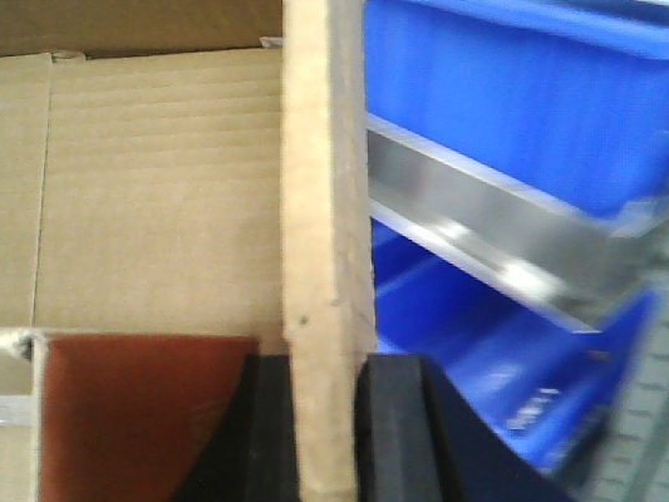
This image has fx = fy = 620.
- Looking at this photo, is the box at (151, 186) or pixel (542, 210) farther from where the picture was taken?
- Pixel (542, 210)
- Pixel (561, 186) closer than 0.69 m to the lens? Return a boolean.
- True
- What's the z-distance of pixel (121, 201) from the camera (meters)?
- 0.269 m
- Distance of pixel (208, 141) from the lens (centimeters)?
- 28.7 cm
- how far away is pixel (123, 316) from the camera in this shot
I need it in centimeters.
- 26.6 cm
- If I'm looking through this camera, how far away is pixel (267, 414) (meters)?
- 0.086 m
